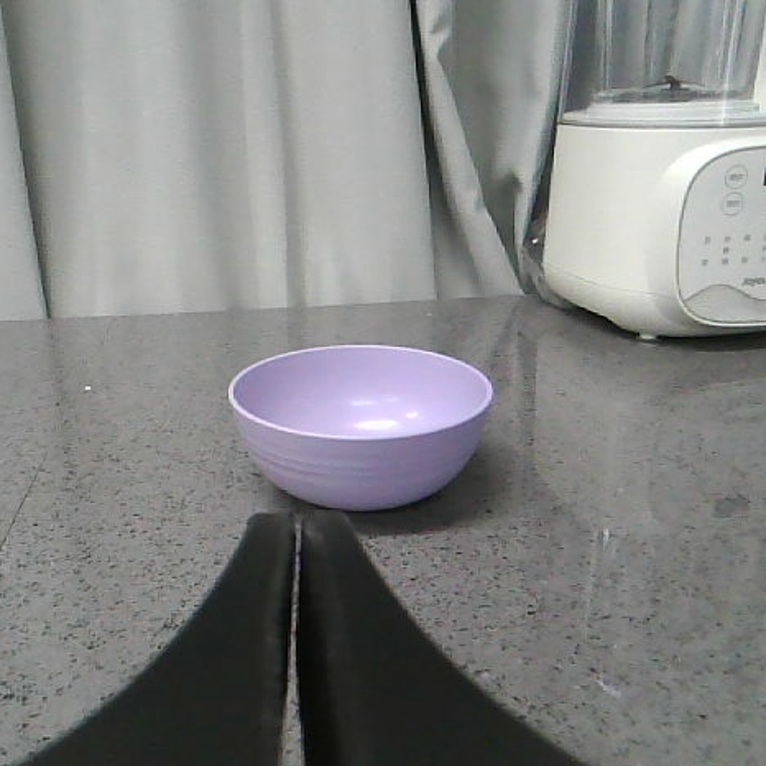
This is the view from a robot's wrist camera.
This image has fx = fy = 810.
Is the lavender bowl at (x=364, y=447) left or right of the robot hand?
right
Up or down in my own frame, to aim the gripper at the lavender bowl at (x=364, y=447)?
down
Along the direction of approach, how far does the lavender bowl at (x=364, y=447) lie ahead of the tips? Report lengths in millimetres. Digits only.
212
